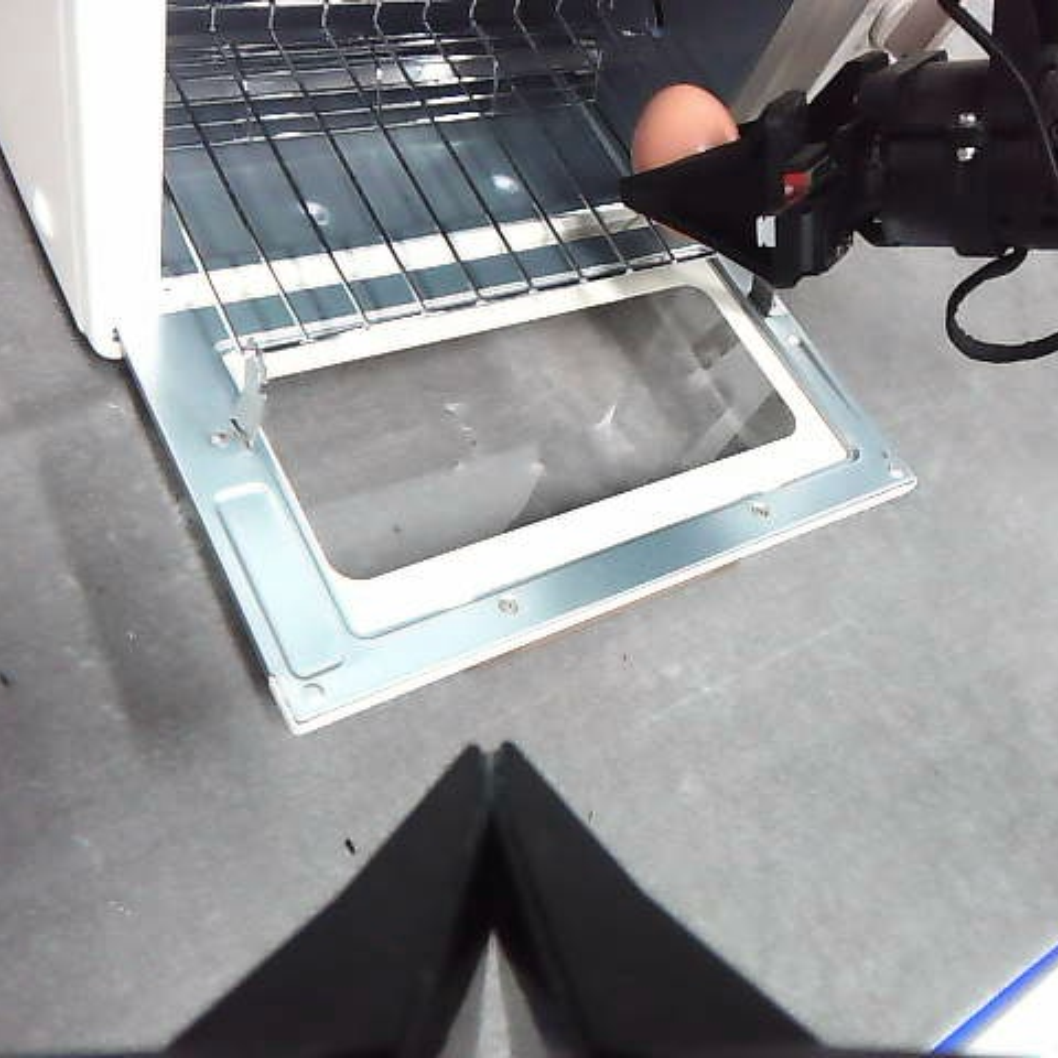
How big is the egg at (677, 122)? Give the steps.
Physical size ≈ 3.7 cm
Opposite edges: (636, 137), (723, 106)
Size in the image = √((723 − 636)² + (137 − 106)²) = 92 px
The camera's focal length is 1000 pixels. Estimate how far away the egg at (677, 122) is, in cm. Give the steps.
Distance from the camera = focal length × physical size / size in the image = 1000 × 3.7 / 92 = 40.2 cm
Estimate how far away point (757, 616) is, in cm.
43.0
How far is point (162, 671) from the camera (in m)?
0.34
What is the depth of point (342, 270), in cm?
39.6
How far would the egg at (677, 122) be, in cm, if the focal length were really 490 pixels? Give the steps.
Distance from the camera = focal length × physical size / size in the image = 490 × 3.7 / 92 = 19.7 cm
